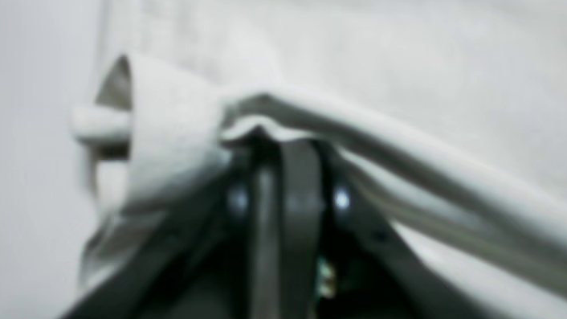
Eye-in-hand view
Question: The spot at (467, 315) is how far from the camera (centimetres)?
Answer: That's 6.7 centimetres.

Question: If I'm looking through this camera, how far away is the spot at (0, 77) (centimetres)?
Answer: About 12.3 centimetres from the camera.

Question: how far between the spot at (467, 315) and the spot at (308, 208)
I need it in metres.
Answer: approx 0.040 metres

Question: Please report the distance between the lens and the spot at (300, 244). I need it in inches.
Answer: 3.8 inches from the camera.

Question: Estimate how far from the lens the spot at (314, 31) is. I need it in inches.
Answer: 5.5 inches from the camera.

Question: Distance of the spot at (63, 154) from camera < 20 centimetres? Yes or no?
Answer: Yes.

